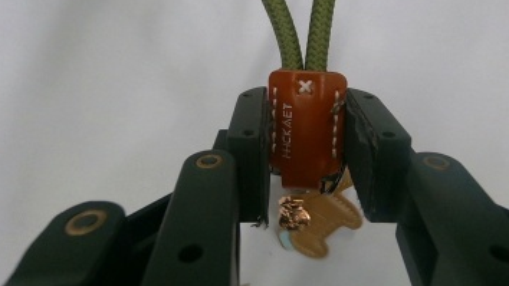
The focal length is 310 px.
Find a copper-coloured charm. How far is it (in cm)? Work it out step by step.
Pixel: (295, 217)
Edge pixels: (294, 199), (294, 229)
Size in the image = 229 - 199 = 30 px
True size: about 1.5 cm
Depth = focal length * true size / size in the image = 310 * 1.5 / 30 = 15.5 cm
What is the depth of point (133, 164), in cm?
15.7
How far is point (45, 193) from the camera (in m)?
0.152
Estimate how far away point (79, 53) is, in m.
0.156
